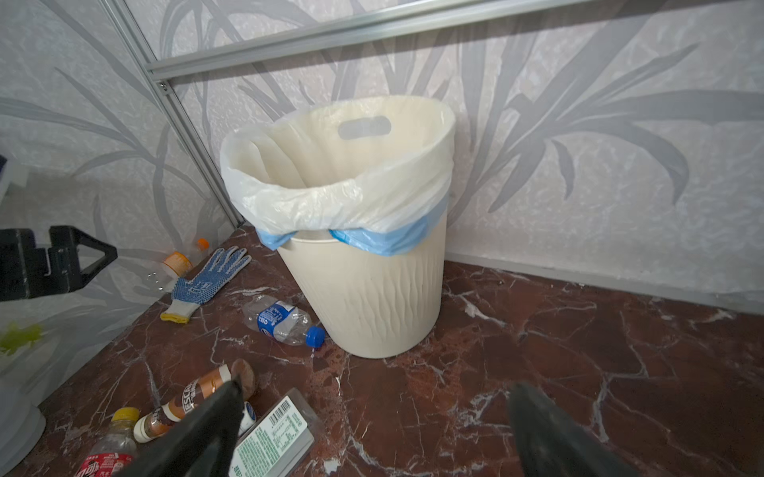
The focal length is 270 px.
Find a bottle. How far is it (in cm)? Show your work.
Pixel: (277, 318)
Edges: (244, 305), (324, 339)
Span in pixels = √((324 − 244)² + (339 − 305)²) = 87 px
Real span ≈ 15.8 cm
Distance = focal length × real span ÷ span in pixels = 270 × 15.8 ÷ 87 = 49.0 cm
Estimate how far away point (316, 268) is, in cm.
29.4
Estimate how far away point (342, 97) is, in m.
0.485
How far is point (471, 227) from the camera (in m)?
0.534
